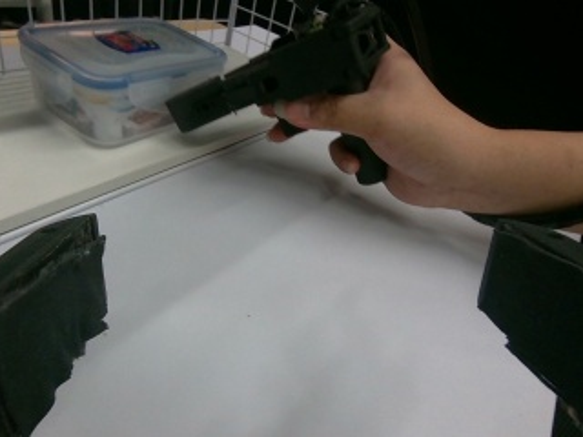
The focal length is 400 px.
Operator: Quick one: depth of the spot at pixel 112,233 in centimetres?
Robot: 21.7
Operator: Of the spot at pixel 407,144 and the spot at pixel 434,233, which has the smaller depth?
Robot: spot at pixel 407,144
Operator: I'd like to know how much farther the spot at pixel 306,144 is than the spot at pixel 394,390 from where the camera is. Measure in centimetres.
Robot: 17.0
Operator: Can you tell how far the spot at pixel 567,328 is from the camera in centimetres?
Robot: 7.6
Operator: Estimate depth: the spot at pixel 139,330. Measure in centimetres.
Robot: 17.8
